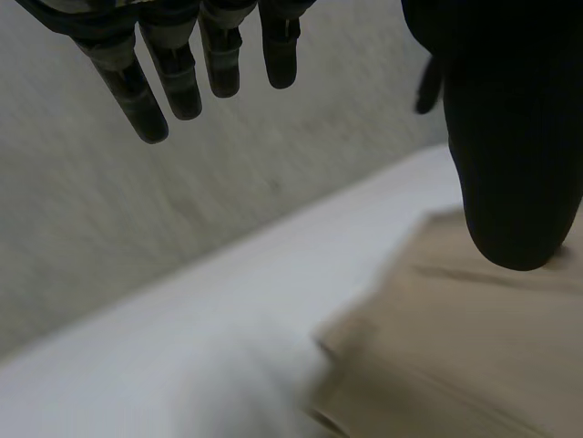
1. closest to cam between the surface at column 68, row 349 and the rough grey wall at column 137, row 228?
surface at column 68, row 349
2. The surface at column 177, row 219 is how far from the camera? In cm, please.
63.3
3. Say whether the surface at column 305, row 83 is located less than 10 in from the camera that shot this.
No.
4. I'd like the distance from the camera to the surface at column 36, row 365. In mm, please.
490
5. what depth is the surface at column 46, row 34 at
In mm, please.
525
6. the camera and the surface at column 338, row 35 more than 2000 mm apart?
No.
